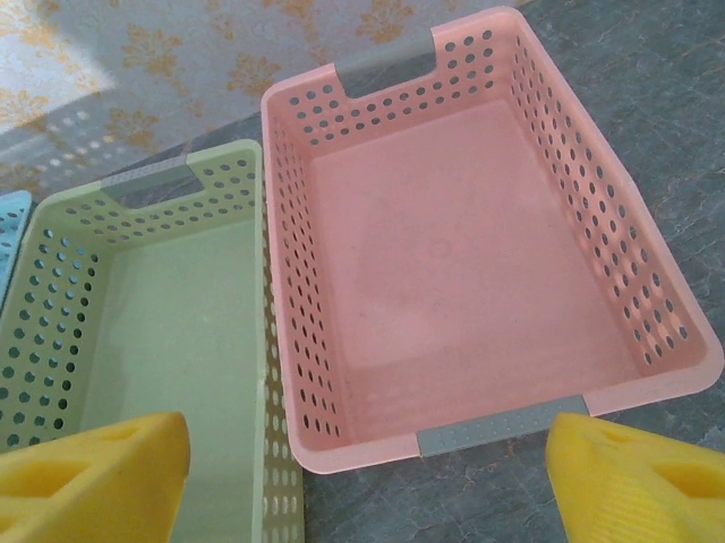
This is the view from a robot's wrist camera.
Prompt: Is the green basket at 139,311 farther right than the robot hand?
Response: No.

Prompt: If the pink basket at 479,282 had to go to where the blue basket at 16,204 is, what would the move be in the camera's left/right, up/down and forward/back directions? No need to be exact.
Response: Left 16 in, up 3 in, forward 3 in.

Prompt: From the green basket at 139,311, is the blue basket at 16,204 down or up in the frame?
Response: Up.

